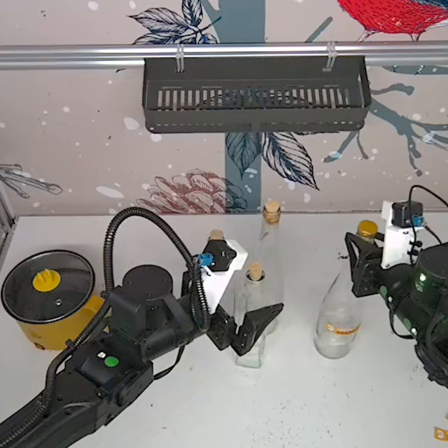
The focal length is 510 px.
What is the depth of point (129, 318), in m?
0.555
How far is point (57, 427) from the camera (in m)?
0.503
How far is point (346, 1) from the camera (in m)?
0.907
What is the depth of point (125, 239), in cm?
54.2
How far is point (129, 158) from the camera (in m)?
1.149
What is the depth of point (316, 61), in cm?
93.3
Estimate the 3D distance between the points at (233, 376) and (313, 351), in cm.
16.7
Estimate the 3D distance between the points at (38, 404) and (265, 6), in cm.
76.7
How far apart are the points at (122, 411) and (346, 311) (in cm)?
50.6
